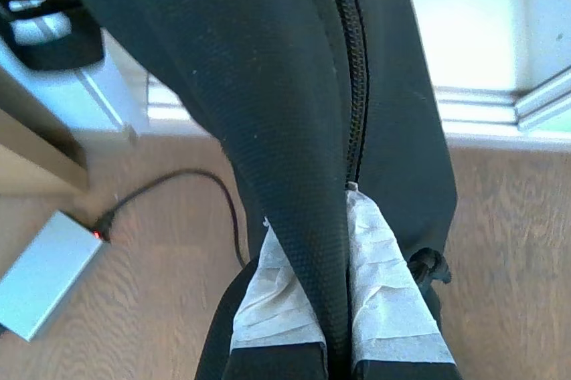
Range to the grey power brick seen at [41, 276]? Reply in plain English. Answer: 76.4 centimetres or so.
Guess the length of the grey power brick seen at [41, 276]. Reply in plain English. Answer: Approximately 21.8 centimetres.
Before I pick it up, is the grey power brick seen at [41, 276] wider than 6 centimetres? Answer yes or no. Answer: yes
